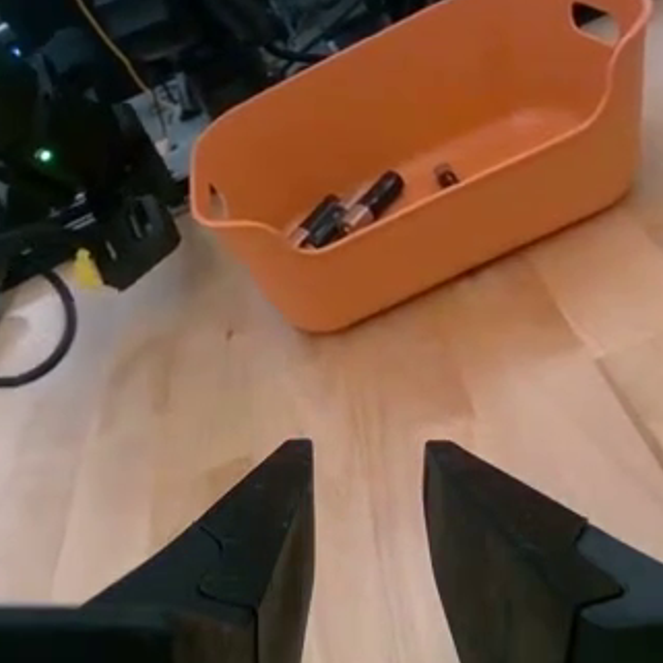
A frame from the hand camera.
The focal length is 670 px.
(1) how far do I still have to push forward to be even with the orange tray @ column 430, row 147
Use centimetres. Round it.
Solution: ~31 centimetres
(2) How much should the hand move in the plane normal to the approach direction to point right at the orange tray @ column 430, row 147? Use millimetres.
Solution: 53 millimetres to the right / 33 millimetres up
